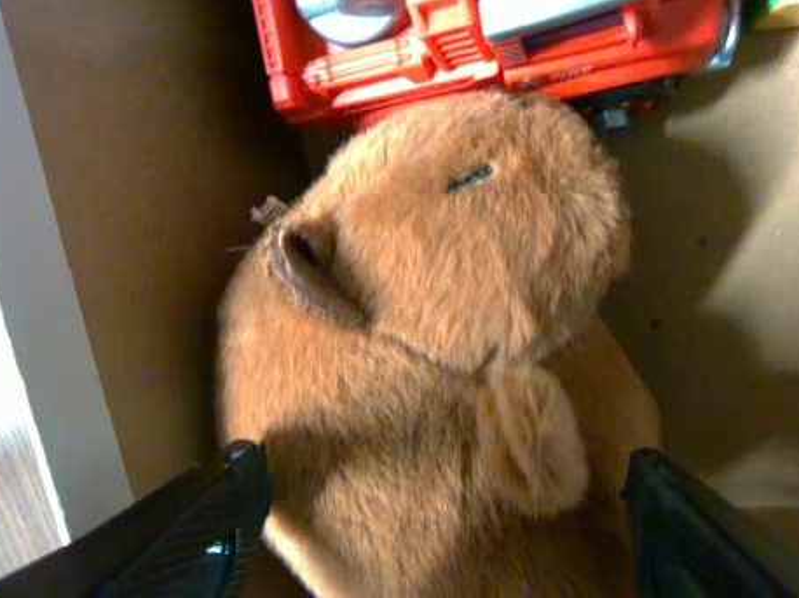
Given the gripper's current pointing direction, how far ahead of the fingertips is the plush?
0.007 meters.
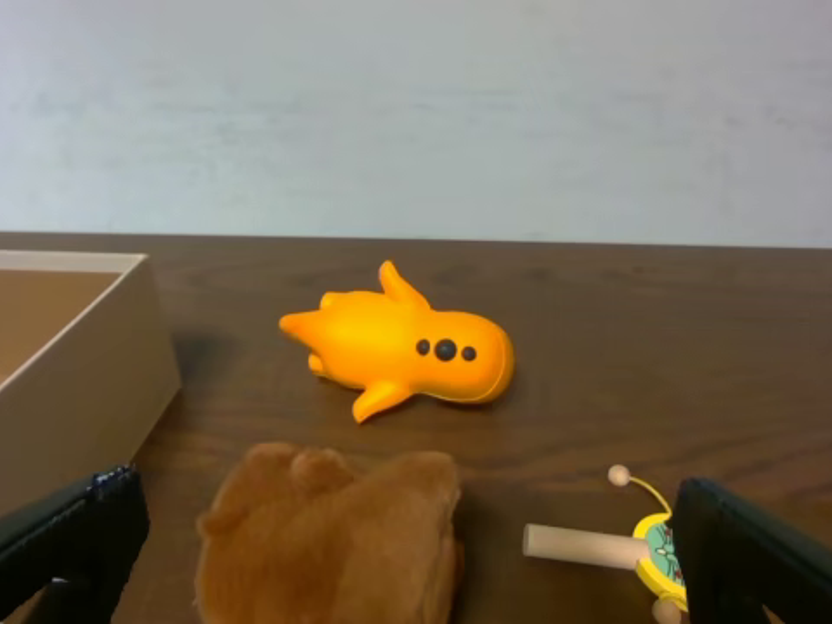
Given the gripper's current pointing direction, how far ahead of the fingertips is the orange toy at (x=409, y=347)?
0.231 meters.
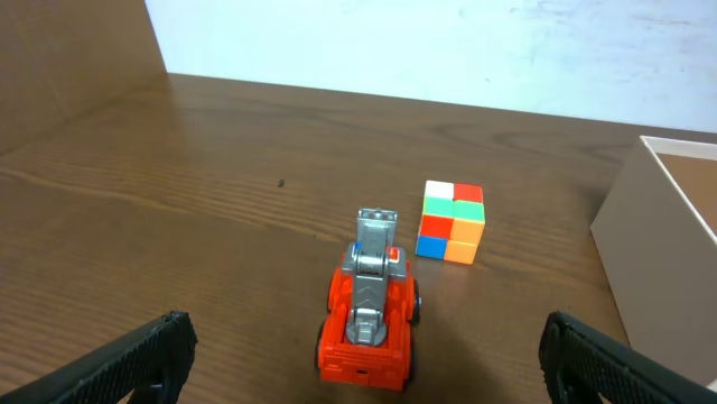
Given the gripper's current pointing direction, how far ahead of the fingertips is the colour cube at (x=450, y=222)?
0.186 meters.
